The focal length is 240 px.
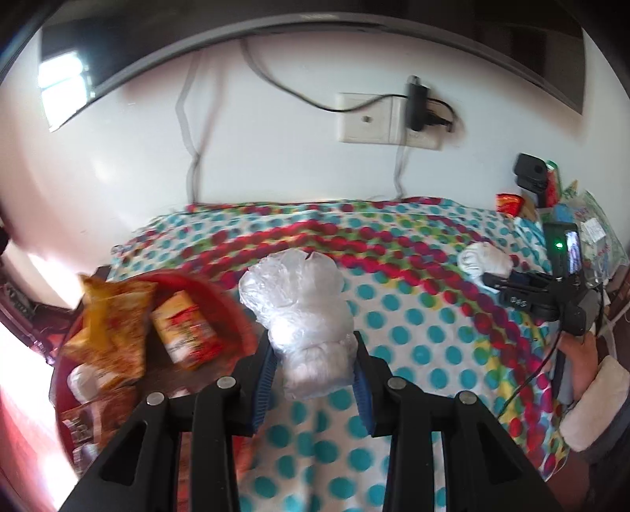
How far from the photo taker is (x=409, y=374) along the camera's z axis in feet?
0.733

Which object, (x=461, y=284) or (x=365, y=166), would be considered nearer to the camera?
(x=461, y=284)

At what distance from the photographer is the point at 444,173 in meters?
0.381

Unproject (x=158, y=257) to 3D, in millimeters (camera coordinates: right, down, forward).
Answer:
(-267, -25, 364)

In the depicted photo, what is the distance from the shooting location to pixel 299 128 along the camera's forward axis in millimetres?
339

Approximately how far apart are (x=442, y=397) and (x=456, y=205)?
0.470m

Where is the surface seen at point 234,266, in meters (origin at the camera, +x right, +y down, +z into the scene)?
(-0.111, -0.008, 0.340)

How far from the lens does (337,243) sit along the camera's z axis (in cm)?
36.0

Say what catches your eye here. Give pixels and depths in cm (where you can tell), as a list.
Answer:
- clear plastic bag (295,299)
- polka-dot cloth (414,327): 26.1 cm
- sock (482,258): 27.7 cm
- red tray (232,310): 24.6 cm

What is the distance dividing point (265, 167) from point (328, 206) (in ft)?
0.435

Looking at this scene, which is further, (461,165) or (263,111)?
(461,165)

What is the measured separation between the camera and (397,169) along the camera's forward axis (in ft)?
1.269

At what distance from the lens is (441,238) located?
360 millimetres

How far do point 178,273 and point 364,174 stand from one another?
34.0 cm

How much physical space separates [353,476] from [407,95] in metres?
0.487

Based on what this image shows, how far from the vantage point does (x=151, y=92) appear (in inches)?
10.17

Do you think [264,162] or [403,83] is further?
[264,162]

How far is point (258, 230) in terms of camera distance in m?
0.390
